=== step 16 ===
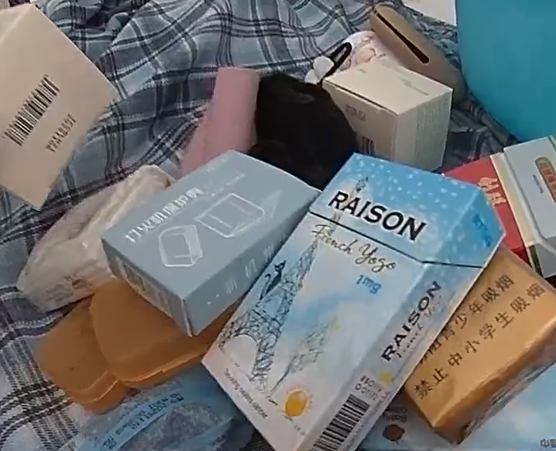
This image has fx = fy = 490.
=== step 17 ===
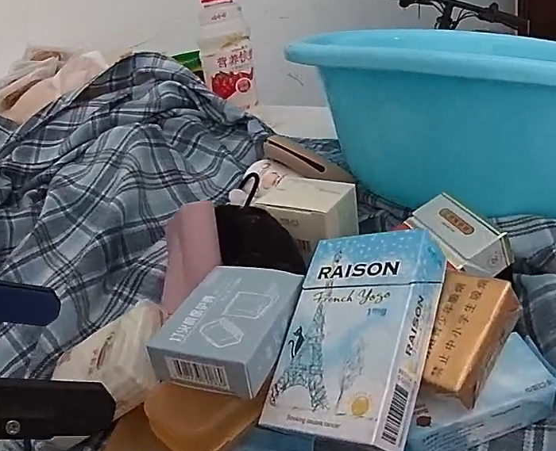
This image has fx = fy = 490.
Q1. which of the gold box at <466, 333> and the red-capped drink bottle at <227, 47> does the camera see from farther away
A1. the red-capped drink bottle

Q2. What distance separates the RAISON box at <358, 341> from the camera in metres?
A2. 0.173 metres

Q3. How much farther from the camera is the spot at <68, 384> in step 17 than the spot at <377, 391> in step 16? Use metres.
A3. 0.023 metres

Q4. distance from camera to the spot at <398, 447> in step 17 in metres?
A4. 0.153 metres

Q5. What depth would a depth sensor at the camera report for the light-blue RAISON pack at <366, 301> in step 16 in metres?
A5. 0.122 metres

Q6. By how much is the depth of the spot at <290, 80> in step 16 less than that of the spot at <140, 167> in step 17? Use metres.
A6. 0.187 metres

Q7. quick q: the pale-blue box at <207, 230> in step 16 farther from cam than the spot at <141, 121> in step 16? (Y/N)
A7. N

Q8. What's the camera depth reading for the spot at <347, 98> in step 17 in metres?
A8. 0.311 metres

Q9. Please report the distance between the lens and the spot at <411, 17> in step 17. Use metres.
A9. 1.980 metres

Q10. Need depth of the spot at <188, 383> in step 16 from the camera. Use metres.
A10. 0.153 metres

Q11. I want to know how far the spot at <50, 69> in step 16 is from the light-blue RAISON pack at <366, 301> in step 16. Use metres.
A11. 0.140 metres

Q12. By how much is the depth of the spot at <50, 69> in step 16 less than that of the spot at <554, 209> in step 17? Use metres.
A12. 0.121 metres

